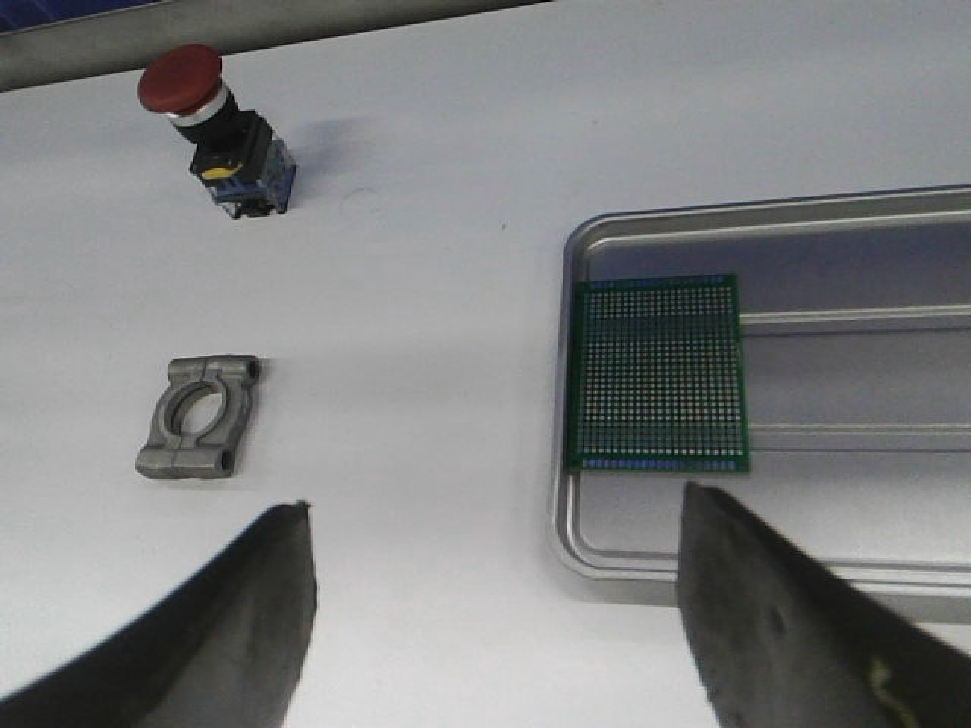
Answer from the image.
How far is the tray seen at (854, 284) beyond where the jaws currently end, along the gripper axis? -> around 16.6 centimetres
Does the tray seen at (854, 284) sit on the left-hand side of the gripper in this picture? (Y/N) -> N
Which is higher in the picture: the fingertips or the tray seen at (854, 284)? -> the tray seen at (854, 284)
